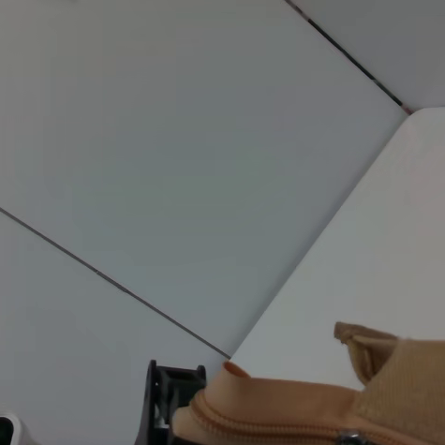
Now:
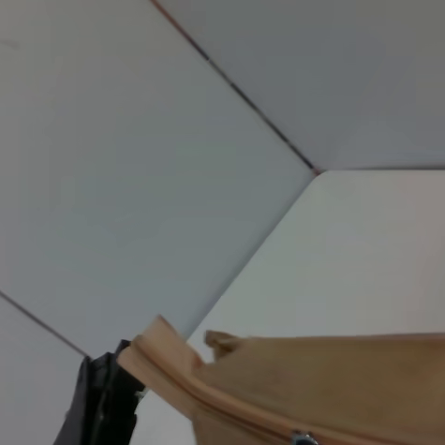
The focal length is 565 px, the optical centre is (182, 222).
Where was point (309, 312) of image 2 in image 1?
[413, 270]
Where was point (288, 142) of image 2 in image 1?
[375, 79]
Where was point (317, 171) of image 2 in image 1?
[408, 111]
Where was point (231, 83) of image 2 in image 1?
[309, 17]
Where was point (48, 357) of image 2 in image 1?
[130, 322]
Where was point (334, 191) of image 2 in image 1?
[433, 131]
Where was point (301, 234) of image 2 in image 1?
[395, 182]
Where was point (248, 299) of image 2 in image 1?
[338, 256]
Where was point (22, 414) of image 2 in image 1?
[109, 379]
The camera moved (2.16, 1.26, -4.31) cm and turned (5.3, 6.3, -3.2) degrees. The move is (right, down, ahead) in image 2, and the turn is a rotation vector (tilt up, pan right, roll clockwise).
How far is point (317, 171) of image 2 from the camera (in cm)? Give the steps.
Same point in image 1: (408, 111)
Lens distortion: small
Without the rotation = (408, 111) rotated by (-5.3, -6.3, 3.2) degrees = (340, 178)
Shift in x = 340 - 317 = 23 px
Pixels from centre = 340 - 182 = 158 px
Depth = (focal length · move right - pixels from centre · move ahead) / shift = (565 · 2.16 - 158 · (-4.31)) / 23 = (1220.4 - (-680.98)) / 23 = 1901.38 / 23 = 82.7 cm
